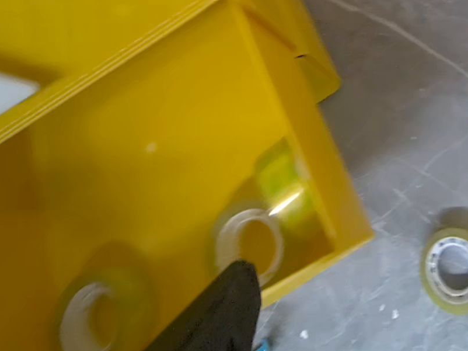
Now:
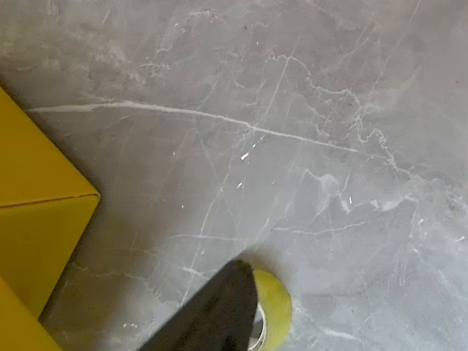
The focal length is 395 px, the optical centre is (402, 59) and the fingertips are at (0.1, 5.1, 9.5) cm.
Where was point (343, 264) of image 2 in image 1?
out of view
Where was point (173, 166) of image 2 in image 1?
[417, 100]
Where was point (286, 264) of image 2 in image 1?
out of view
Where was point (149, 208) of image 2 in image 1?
[379, 121]
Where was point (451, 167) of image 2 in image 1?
out of view
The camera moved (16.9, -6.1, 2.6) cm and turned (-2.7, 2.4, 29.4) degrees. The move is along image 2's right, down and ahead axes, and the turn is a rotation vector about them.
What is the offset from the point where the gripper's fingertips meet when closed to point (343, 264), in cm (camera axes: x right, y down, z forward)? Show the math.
Match in image 1: out of view, so can't triangulate
Depth by eye ≈ 23.1 cm
Right of the camera ≈ -3.5 cm
Down from the camera ≈ 11.3 cm
From the fingertips = (right, down, depth) - fingertips = (-3.5, 11.3, 23.1) - (0.1, 5.1, 9.5) = (-3.6, 6.2, 13.6) cm
Between the fingers? no
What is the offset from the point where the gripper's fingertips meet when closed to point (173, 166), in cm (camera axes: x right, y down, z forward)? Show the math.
Match in image 1: (417, 100)
Lens distortion: small
Without the rotation = (417, 100) rotated by (2.7, -2.4, -29.4) degrees = (415, 74)
Parallax in x = 415 - 173 = 242 px
Pixels from centre = 415 - 402 = 13 px
Depth = (focal length × move right - pixels from centre × move ahead) / parallax = (395 × 16.9 - 13 × 2.6) / 242 = (6675.5 - 33.8) / 242 = 6641.7 / 242 = 27.4 cm
Right of the camera ≈ -16.0 cm
Down from the camera ≈ 7.0 cm
From the fingertips = (right, down, depth) - fingertips = (-16.0, 7.0, 27.4) - (0.1, 5.1, 9.5) = (-16.1, 1.9, 17.9) cm
Between the fingers? no
